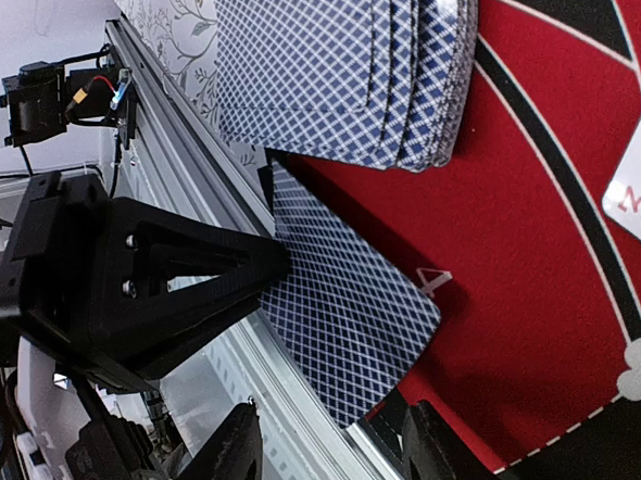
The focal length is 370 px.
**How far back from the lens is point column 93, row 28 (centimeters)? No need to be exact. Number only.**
47

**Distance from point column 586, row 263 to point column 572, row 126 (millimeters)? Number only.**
29

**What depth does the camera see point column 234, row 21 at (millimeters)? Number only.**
112

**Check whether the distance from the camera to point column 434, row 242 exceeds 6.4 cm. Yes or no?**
yes

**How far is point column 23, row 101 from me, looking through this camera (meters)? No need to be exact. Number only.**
0.28

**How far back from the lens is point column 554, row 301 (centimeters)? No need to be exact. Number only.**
7

